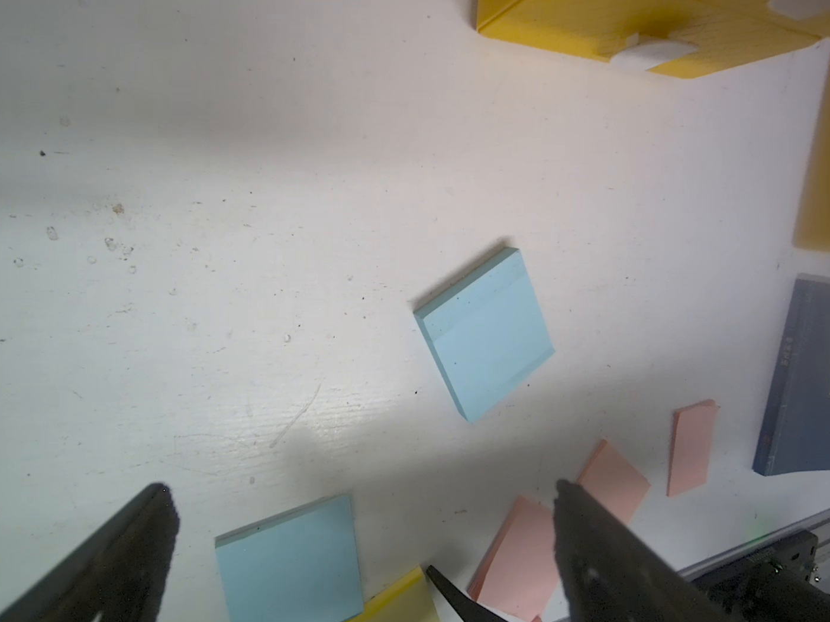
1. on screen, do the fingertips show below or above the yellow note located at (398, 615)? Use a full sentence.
In the photo, the fingertips are above the yellow note located at (398, 615).
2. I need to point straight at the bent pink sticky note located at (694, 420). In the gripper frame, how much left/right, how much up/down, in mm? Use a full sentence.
The in-plane displacement from the gripper axis to the bent pink sticky note located at (694, 420) amounts to 286 mm to the right and 178 mm down.
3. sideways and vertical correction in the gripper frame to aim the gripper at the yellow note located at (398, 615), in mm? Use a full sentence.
In the tool frame, pointing the fingers straight at the yellow note located at (398, 615) calls for a shift of 17 mm to the right and 223 mm down.
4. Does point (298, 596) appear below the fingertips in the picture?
Yes.
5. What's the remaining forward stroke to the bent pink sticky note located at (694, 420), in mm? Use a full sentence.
To be level with the bent pink sticky note located at (694, 420), the gripper must still advance 201 mm.
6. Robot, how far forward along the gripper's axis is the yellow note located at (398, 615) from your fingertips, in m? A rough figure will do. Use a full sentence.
Ignoring sideways offset, the yellow note located at (398, 615) is ahead of the fingertips along the gripper's pointing direction by 0.08 m.
